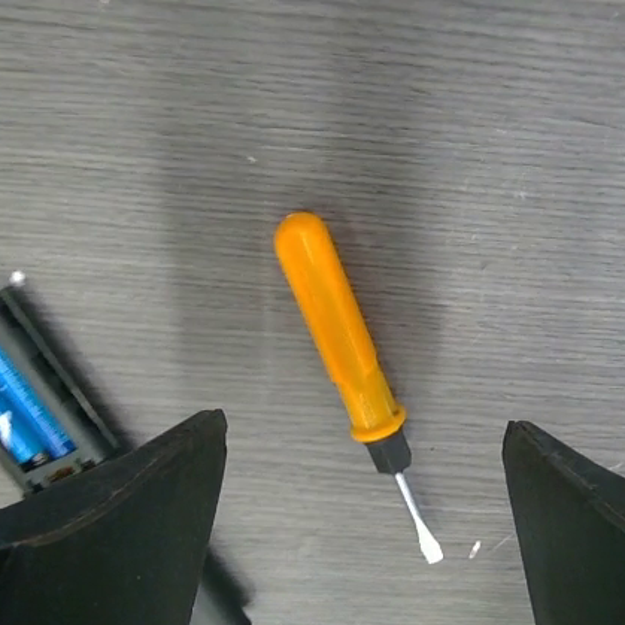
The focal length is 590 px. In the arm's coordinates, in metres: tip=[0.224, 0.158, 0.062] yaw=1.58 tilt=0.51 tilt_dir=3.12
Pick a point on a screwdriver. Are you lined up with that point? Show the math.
Screwdriver: pixel (306, 254)
Where the gripper would land: (362, 379)
Gap right in the picture ≈ -0.016 m
Gap up in the picture ≈ 0.038 m
Picture right, in the arm's axes = (cos(yaw), sin(yaw)) = (cos(1.58), sin(1.58)) = (-0.009, 1.000)
Picture up, in the arm's axes = (-sin(yaw), cos(yaw)) = (-1.000, -0.009)
Move = gap right * picture right + gap up * picture up = -0.016 * (-0.009, 1.000) + 0.038 * (-1.000, -0.009) = (-0.038, -0.016) m
Goal = tip + move = (0.224, 0.158) + (-0.038, -0.016) = (0.186, 0.142) m
Distance to move = sqrt((-0.038)^2 + (-0.016)^2) = 0.041 m
Lined up (within 0.02 m)? 0.041 >= 0.02, so no
